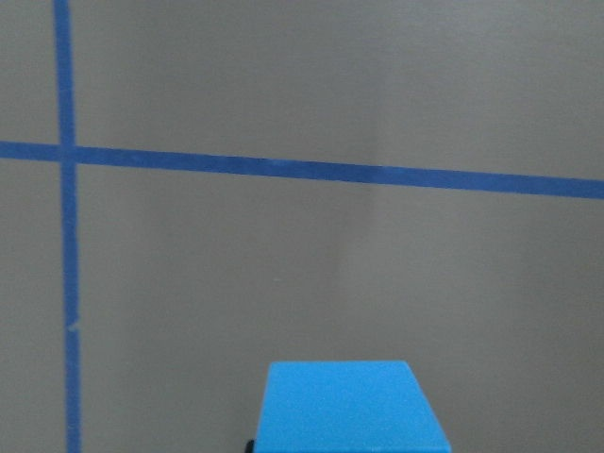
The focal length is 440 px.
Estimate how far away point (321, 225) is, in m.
0.252
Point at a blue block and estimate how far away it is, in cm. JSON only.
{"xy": [322, 406], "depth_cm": 12.3}
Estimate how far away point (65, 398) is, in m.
0.276
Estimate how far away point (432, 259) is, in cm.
25.0
